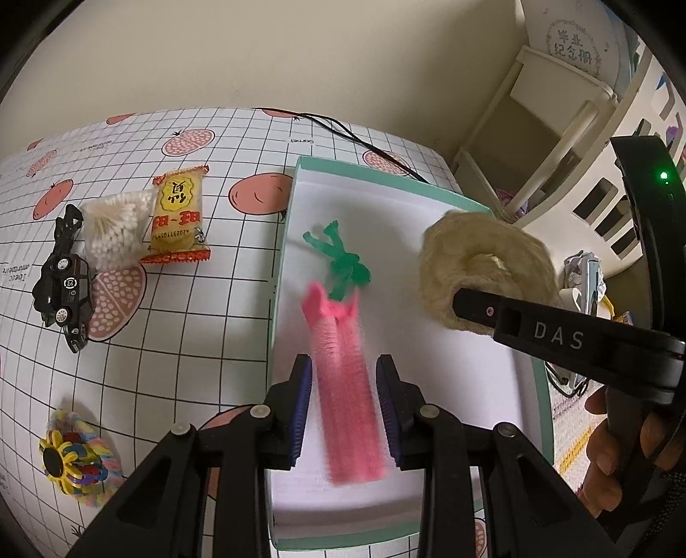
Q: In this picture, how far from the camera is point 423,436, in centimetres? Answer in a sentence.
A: The camera sees point 423,436 at a depth of 7.0 cm.
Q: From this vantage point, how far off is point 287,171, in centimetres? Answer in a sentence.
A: Point 287,171 lies at roughly 25.2 cm from the camera.
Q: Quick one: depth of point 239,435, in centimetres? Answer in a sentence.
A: Along the camera's viewing axis, point 239,435 is 6.4 cm out.
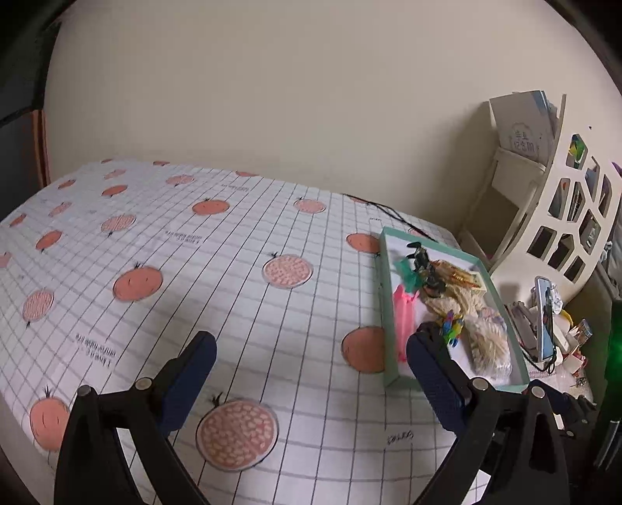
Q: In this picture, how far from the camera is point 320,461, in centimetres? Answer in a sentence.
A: The camera sees point 320,461 at a depth of 14.7 cm.
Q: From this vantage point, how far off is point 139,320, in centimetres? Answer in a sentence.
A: Point 139,320 lies at roughly 20.6 cm from the camera.
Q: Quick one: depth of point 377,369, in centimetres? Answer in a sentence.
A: Along the camera's viewing axis, point 377,369 is 22.7 cm out.
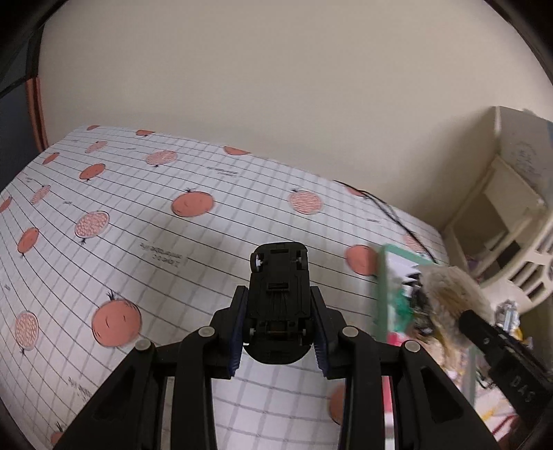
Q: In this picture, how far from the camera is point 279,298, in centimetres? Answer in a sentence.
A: The camera sees point 279,298 at a depth of 10.4 cm.
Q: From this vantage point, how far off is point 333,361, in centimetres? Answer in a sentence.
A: Point 333,361 lies at roughly 6.5 cm from the camera.
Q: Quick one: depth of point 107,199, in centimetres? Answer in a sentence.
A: Along the camera's viewing axis, point 107,199 is 28.5 cm out.
